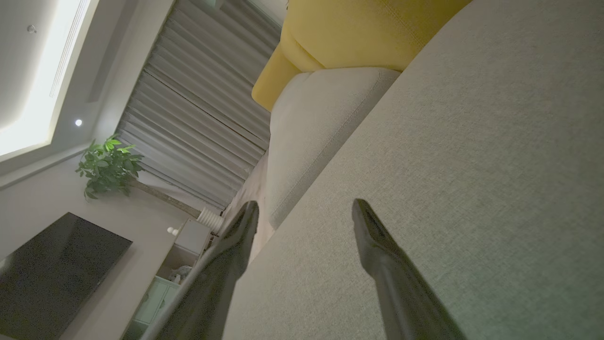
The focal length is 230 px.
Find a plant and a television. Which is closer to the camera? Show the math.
Plant: pixel (109, 165), depth ≈ 277.6 cm
Television: pixel (52, 269), depth ≈ 192.2 cm
Comparison: 192.2 < 277.6
Answer: television
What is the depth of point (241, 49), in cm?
317.6
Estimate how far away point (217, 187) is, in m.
3.986
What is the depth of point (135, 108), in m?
3.364
